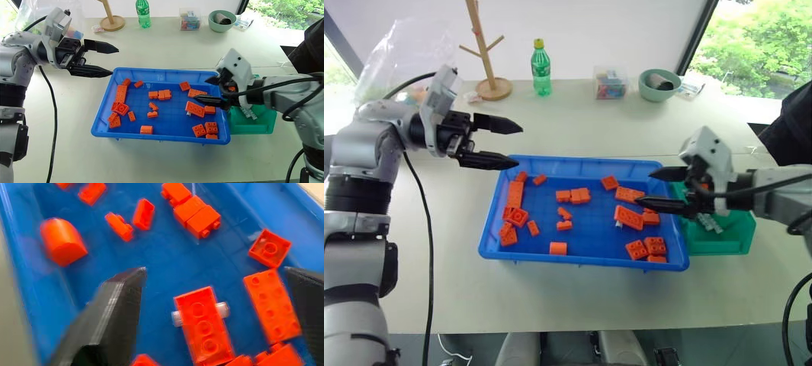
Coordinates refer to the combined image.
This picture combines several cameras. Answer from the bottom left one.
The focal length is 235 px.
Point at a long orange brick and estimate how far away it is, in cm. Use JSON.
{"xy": [203, 326], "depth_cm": 17.1}
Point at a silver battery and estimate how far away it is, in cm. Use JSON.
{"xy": [221, 307], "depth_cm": 18.0}
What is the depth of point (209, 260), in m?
0.21
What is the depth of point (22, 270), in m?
0.16
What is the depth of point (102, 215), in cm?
24.4
